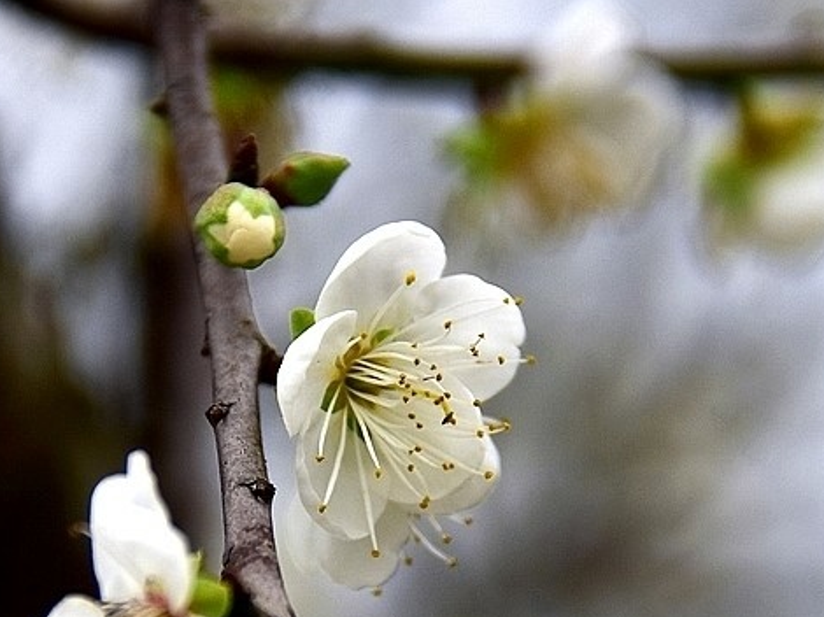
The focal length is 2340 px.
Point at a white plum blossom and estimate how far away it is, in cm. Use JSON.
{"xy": [397, 398], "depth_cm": 21.3}
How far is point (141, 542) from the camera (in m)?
0.179
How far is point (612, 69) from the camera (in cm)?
30.1
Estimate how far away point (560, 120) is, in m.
0.313
